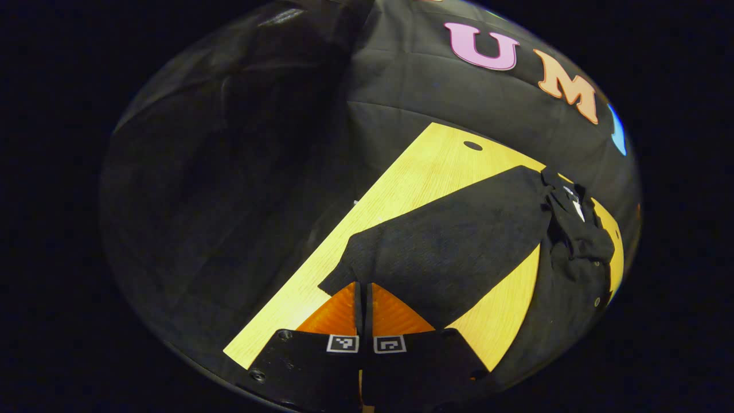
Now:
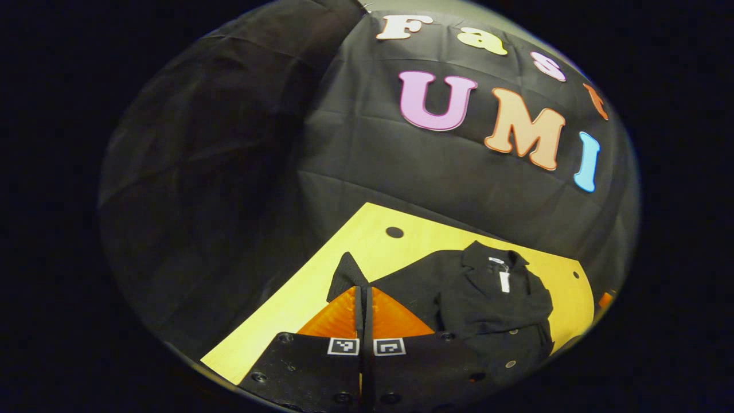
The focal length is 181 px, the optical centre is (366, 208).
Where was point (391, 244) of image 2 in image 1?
[474, 156]
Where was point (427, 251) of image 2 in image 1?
[510, 165]
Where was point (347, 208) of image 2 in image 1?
[405, 135]
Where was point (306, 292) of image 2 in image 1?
[416, 186]
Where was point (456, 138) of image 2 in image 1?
[511, 77]
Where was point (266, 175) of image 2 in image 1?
[320, 100]
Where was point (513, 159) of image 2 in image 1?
[564, 105]
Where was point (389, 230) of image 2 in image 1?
[466, 143]
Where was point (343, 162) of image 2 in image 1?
[398, 91]
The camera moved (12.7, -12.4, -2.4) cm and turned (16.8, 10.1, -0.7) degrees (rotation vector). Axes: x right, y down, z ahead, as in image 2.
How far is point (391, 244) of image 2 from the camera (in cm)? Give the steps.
Match in image 1: (474, 156)
Lens distortion: too large to triangulate
Depth ≈ 43.6 cm
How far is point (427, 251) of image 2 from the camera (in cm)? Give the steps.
Match in image 1: (510, 165)
Lens distortion: too large to triangulate
Depth ≈ 42.5 cm
